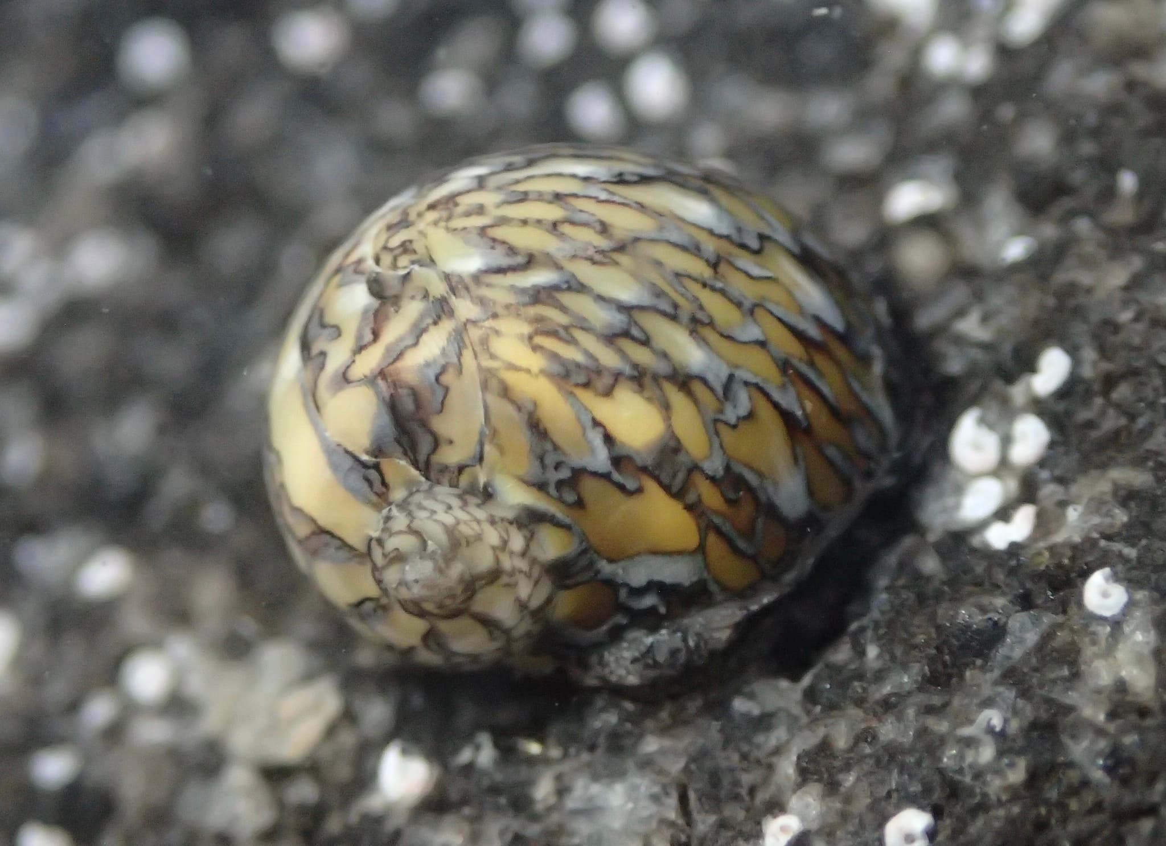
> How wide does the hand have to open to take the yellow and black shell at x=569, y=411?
I'd put it at 1.3 cm.
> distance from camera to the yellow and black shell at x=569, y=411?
It's about 3.6 cm away.
